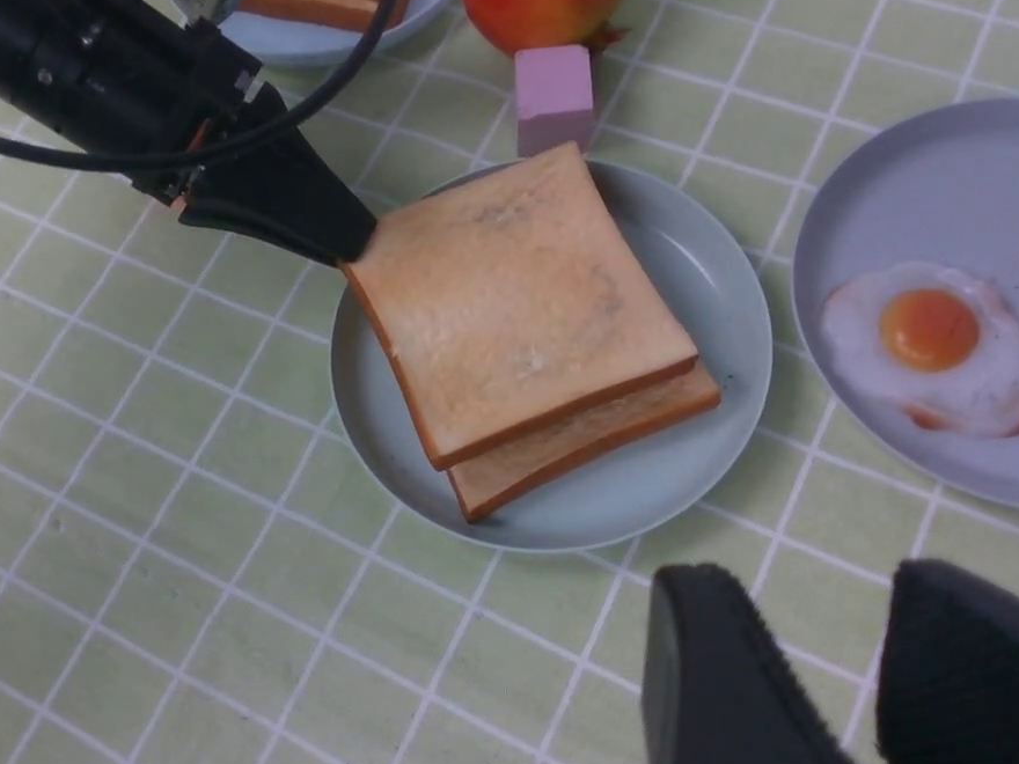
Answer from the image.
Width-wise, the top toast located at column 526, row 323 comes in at 0.108 meters.
